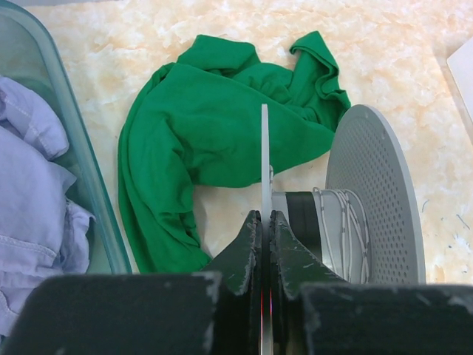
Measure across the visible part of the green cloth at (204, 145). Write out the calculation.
True span ≈ 31.7 cm
Opposite edges: (123, 222), (320, 37)
Span in pixels = √((320 − 123)² + (222 − 37)²) = 270 px
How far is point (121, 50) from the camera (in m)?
0.394
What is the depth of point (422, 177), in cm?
41.2
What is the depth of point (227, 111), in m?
0.335
